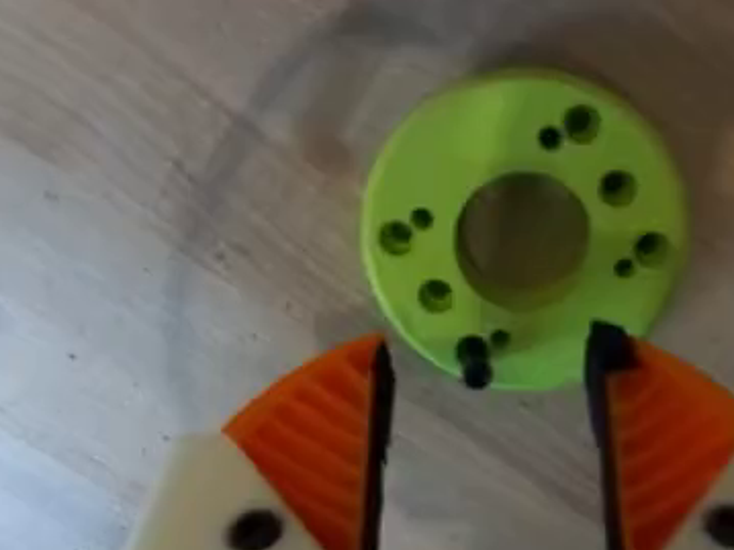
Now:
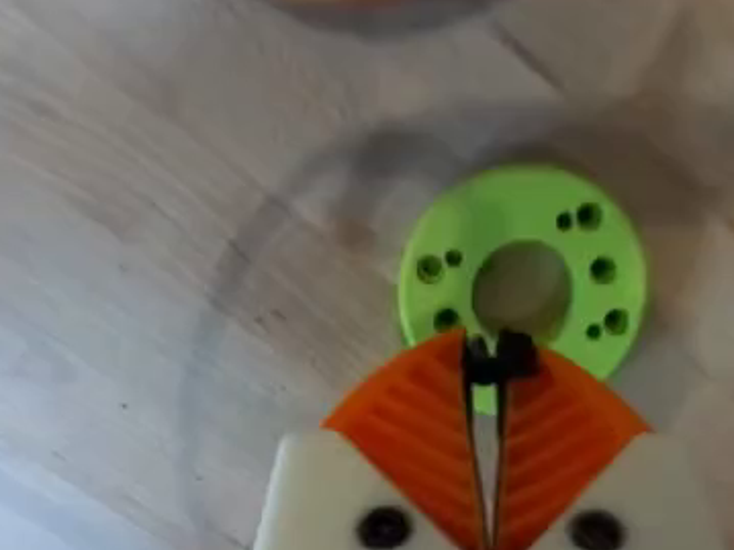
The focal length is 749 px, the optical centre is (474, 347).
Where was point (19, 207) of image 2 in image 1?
out of view
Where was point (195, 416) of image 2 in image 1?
[152, 368]
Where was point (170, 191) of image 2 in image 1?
[95, 95]
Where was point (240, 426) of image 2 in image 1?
[205, 381]
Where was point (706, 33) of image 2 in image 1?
out of view
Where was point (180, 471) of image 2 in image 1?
[143, 430]
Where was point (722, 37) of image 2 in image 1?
out of view
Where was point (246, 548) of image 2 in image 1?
hidden
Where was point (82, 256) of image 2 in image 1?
[1, 179]
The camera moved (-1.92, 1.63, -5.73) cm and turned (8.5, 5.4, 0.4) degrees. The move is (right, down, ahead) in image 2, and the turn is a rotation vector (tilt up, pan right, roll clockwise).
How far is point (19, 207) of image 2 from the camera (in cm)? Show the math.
In image 1: out of view, so can't triangulate
Estimated depth ≈ 26.3 cm
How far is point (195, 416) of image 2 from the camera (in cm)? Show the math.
In image 1: (152, 368)
Lens distortion: small
With the camera's turn undone = (152, 368) rotated by (-8.5, -5.4, -0.4) degrees = (59, 487)
Shift in x = 59 - 195 = -136 px
Pixels from centre = 59 - 474 = -415 px
Depth = (focal length * move right - pixels from centre * move ahead) / shift = (749 * (-1.92) - (-415) * (-5.73)) / (-136) = (-1438.08 - 2377.95) / (-136) = -3816.03 / (-136) = 28.1 cm
